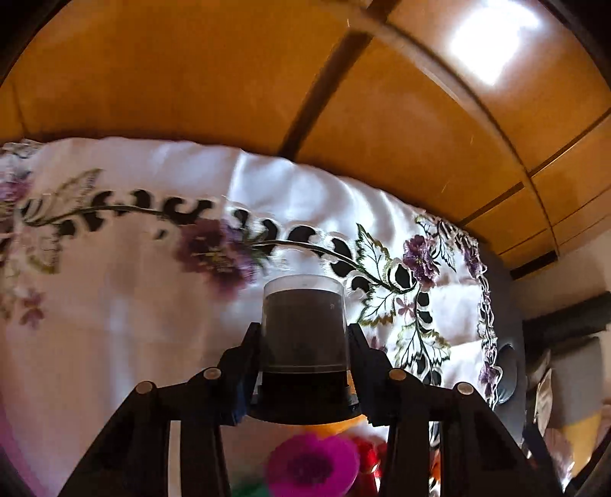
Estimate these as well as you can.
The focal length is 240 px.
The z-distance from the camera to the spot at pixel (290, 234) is 7.1 inches.
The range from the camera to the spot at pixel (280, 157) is 10.1 inches.
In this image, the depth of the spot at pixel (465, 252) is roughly 12.1 inches.
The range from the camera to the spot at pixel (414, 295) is 8.6 inches.
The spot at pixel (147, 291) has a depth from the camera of 4.7 inches.
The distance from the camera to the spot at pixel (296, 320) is 3.7 inches.
